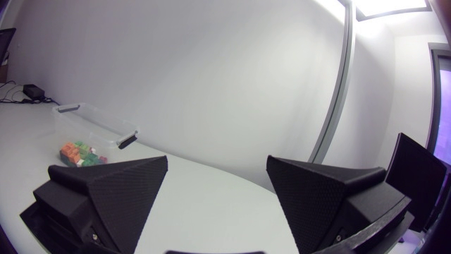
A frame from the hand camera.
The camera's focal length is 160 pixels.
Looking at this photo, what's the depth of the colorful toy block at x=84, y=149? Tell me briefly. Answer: In this image, the depth of the colorful toy block at x=84, y=149 is roughly 311 millimetres.
